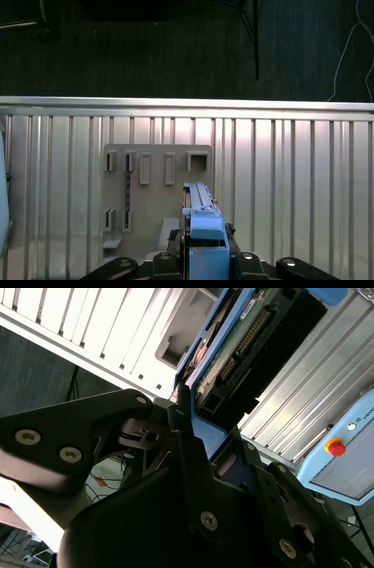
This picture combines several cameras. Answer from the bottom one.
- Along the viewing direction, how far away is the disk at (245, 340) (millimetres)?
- 118 millimetres
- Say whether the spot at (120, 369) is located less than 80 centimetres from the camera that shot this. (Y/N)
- Y
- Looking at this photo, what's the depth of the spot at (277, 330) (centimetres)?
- 11.3 centimetres
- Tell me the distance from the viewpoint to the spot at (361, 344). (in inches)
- 16.1 inches
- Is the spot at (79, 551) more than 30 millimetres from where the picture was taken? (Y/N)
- Y
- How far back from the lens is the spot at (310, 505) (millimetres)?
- 102 millimetres
